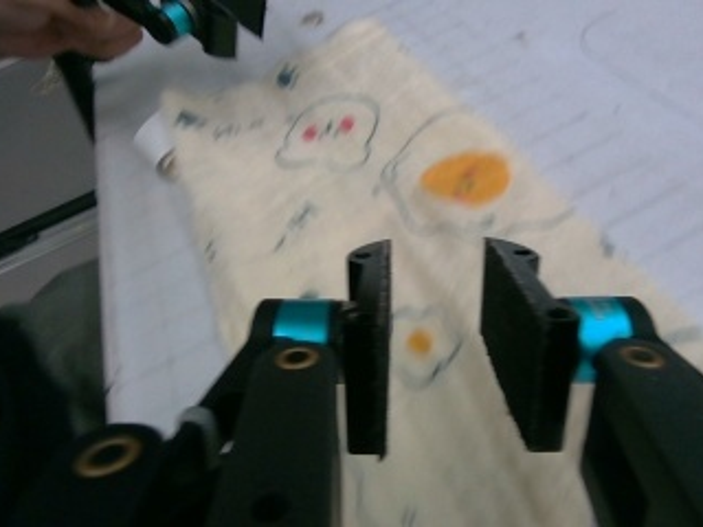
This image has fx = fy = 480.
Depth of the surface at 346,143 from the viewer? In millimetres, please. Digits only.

251

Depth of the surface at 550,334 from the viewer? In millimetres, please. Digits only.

72

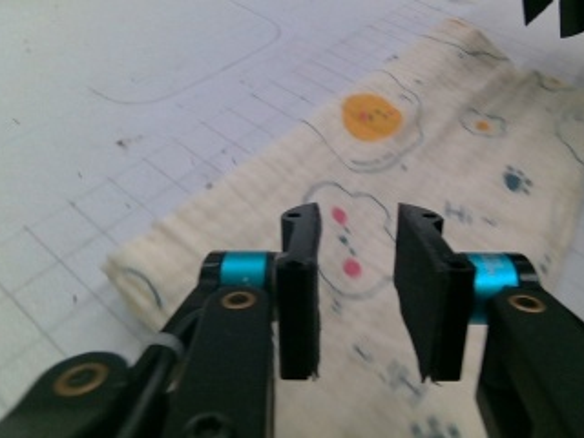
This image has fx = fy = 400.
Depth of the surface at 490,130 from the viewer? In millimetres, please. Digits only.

245

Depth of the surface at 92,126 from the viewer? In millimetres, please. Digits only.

217

